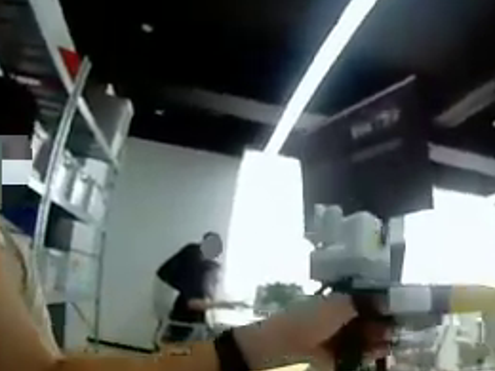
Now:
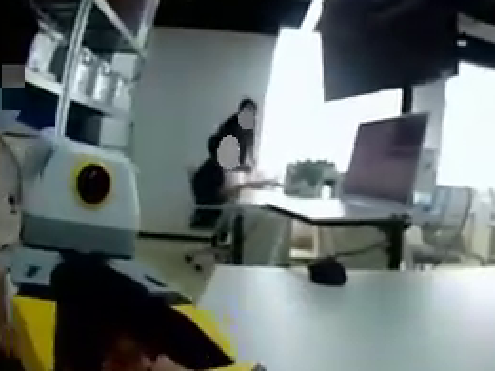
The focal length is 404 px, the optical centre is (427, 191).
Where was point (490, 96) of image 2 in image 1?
[451, 216]
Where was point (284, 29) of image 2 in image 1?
[249, 152]
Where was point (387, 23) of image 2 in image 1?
[366, 162]
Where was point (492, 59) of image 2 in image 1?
[451, 181]
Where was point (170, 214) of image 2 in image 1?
[137, 327]
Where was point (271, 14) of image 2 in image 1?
[237, 136]
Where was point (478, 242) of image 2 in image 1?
[446, 358]
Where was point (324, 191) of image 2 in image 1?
hidden
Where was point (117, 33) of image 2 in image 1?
[93, 139]
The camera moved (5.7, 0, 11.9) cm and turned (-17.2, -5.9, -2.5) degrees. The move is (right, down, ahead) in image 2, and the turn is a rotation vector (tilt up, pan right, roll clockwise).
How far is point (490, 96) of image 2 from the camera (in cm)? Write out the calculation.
Match in image 1: (451, 216)
Lens distortion: small
Corrected for the turn = (451, 216) rotated by (17.2, 5.9, 2.5) degrees = (496, 94)
Disparity in x = 496 - 490 = 6 px, too small to triangulate
Estimated depth: about 566.6 cm
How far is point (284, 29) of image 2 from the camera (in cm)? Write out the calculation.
Match in image 1: (249, 152)
Lens distortion: too large to triangulate
Estimated depth: about 463.2 cm
